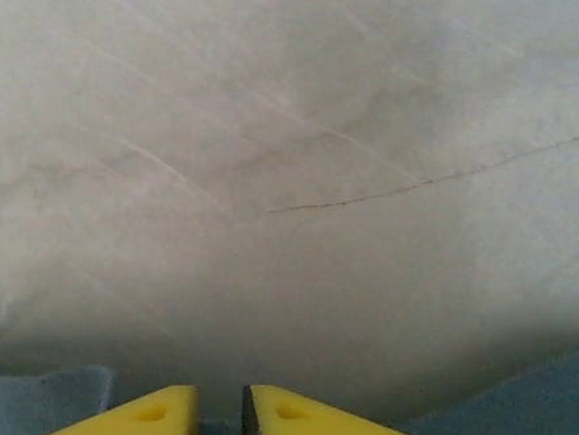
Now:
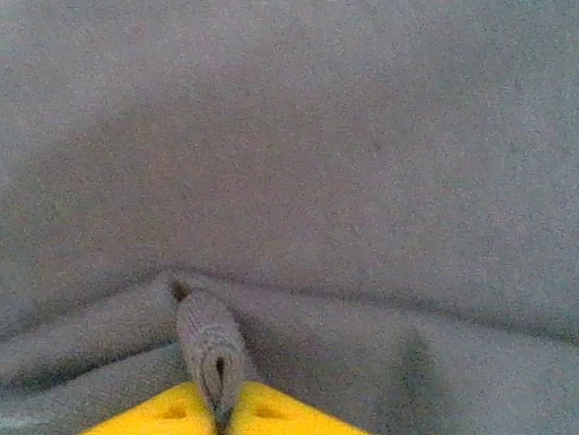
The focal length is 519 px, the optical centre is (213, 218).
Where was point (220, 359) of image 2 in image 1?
moved
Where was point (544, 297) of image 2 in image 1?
out of view
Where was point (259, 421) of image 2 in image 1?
on the gripper
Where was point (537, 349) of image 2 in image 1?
out of view
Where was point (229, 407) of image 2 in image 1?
on the gripper
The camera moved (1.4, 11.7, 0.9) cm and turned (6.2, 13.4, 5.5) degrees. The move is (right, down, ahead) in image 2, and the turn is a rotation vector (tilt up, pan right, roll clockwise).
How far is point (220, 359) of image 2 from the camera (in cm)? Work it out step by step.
In image 1: it moved, so can't triangulate
Depth by eye ≈ 8.8 cm
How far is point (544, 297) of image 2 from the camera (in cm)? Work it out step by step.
In image 1: out of view, so can't triangulate
Depth by eye ≈ 11.9 cm
